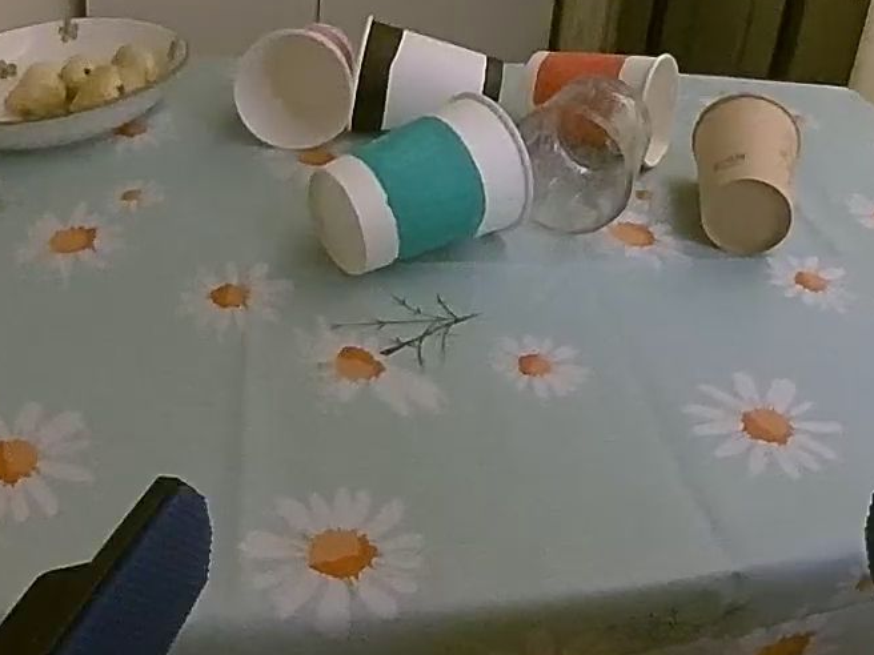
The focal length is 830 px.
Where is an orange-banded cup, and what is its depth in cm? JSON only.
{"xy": [601, 75], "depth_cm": 51.6}
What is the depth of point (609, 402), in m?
0.342
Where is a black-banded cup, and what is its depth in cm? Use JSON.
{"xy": [424, 71], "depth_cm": 50.0}
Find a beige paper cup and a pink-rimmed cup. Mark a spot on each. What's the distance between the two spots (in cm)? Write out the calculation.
Beige paper cup: at (745, 193), depth ≈ 44.0 cm
Pink-rimmed cup: at (291, 85), depth ≈ 48.2 cm
Difference in the image plane ≈ 27.4 cm
Depth difference = 48.2 - 44.0 = 4.2 cm
Distance = √(difference in the image plane² + depth difference²) = √(27.4² + 4.2²) = 27.7 cm
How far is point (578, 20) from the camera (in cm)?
168.1
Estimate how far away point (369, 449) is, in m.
0.299
